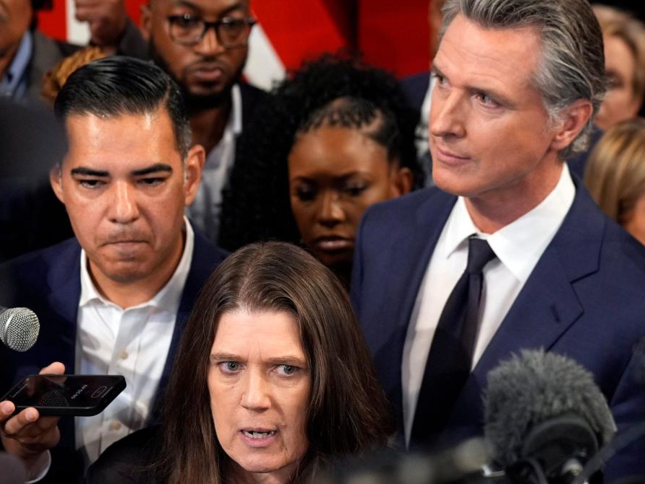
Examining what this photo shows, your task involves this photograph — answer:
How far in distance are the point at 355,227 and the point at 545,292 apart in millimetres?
878

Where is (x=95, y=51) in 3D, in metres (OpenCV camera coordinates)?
(-0.67, -0.56, 3.48)

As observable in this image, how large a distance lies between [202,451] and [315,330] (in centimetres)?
33

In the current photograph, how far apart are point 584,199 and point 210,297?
2.90 ft

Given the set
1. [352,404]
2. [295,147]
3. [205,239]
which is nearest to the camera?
[352,404]

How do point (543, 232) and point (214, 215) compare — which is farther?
point (214, 215)

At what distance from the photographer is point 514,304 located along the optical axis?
8.24 ft

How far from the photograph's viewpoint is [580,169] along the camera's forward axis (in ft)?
12.0

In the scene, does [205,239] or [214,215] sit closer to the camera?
[205,239]

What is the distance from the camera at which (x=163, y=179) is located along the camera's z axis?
100 inches

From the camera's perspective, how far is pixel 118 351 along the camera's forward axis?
261 centimetres

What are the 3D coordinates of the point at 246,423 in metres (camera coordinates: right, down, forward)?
(-0.14, 0.34, 2.19)

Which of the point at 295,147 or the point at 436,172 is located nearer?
the point at 436,172

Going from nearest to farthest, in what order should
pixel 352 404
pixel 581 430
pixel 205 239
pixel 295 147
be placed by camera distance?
pixel 581 430
pixel 352 404
pixel 205 239
pixel 295 147

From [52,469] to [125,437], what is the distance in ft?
0.61

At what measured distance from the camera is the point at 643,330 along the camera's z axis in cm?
239

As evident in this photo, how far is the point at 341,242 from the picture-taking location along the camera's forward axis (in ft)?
10.7

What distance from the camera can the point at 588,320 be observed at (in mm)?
2434

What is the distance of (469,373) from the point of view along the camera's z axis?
8.31 feet

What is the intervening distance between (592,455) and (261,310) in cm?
88

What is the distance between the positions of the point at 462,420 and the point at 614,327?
0.37m

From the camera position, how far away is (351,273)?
10.5 ft

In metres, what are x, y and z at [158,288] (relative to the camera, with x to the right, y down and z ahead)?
(-0.37, 0.10, 2.66)
